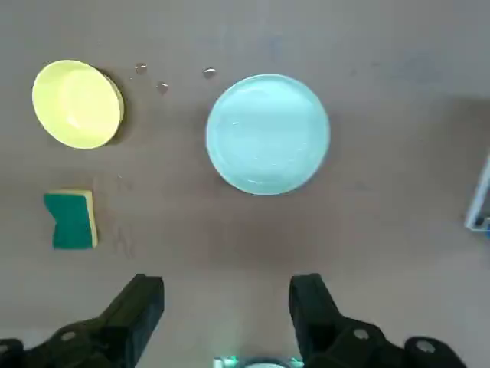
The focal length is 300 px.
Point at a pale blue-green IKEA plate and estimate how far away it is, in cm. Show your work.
Pixel: (268, 130)
Edge pixels: (207, 134), (329, 134)
Size in the image = 329 - 207 = 122 px
True size ~ 18.5 cm
Distance = focal length * true size / size in the image = 300 * 18.5 / 122 = 45.5 cm
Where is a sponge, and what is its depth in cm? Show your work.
Pixel: (70, 207)
Edge pixels: (55, 221), (93, 216)
Size in the image = sqrt((93 - 55)**2 + (221 - 216)**2) = 38 px
True size ~ 6.5 cm
Distance = focal length * true size / size in the image = 300 * 6.5 / 38 = 51.3 cm
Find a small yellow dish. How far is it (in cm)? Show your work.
Pixel: (77, 103)
Edge pixels: (52, 136), (100, 72)
Size in the image = sqrt((100 - 52)**2 + (136 - 72)**2) = 80 px
True size ~ 11.4 cm
Distance = focal length * true size / size in the image = 300 * 11.4 / 80 = 42.8 cm
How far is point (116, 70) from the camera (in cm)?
42.8
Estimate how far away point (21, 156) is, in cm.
47.3
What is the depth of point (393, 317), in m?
0.598
